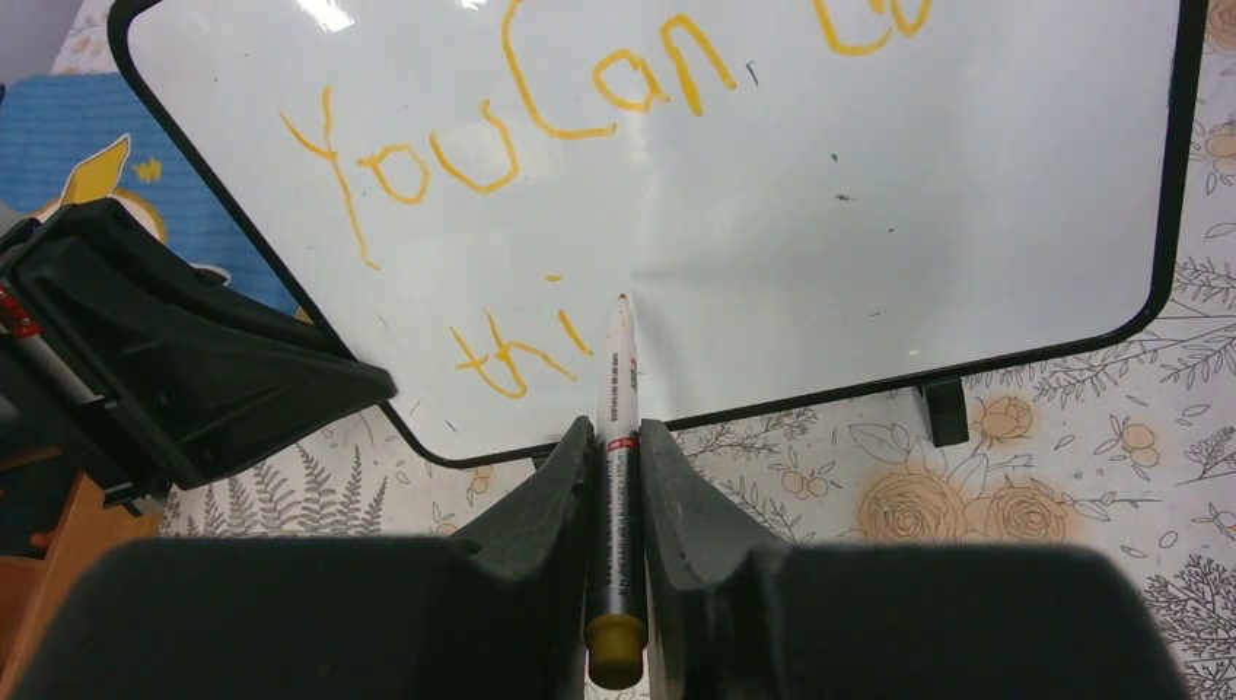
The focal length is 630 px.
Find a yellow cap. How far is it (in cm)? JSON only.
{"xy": [615, 633], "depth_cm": 9.3}
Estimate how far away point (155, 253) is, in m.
0.237
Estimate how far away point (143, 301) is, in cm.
22.1
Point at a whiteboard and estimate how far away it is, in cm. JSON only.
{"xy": [856, 219], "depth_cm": 20.1}
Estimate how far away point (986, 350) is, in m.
0.225
